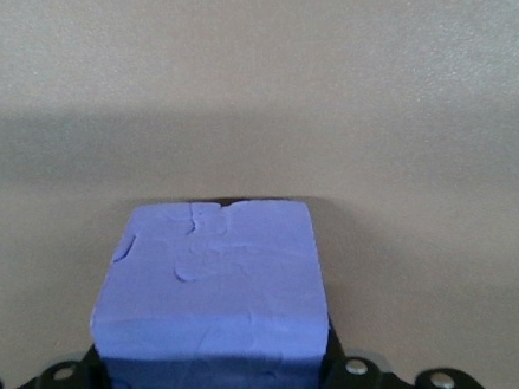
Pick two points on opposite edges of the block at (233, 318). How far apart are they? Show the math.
True size: about 5.6 cm
Edge pixels: (91, 318), (326, 318)
Apparent size = 326 - 91 = 235 px
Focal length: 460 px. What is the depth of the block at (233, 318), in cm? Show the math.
Distance from the camera = focal length * true size / apparent size = 460 * 5.6 / 235 = 11.0 cm
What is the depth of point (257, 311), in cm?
10.8
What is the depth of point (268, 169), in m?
0.174
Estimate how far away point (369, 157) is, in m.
0.169
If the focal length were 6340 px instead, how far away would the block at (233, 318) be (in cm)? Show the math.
Distance from the camera = focal length * true size / apparent size = 6340 * 5.6 / 235 = 151.1 cm
